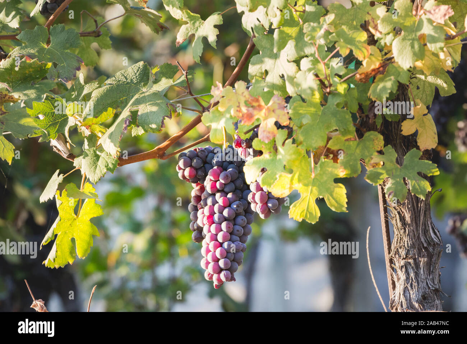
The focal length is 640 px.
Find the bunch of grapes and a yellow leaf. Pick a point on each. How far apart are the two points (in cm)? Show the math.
Bunch of grapes: pixel (224, 203), depth ≈ 76.7 cm
Yellow leaf: pixel (422, 127), depth ≈ 70.4 cm
Difference in the image plane ≈ 23.5 cm
Depth difference = 76.7 − 70.4 = 6.3 cm
Straight-line distance = √(difference in the image plane² + depth difference²) = √(23.5² + 6.3²) = 24.3 cm
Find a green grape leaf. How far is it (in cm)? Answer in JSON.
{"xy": [129, 101], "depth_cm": 74.2}
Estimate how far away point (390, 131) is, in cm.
73.3
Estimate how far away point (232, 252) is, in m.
0.77
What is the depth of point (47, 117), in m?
0.78
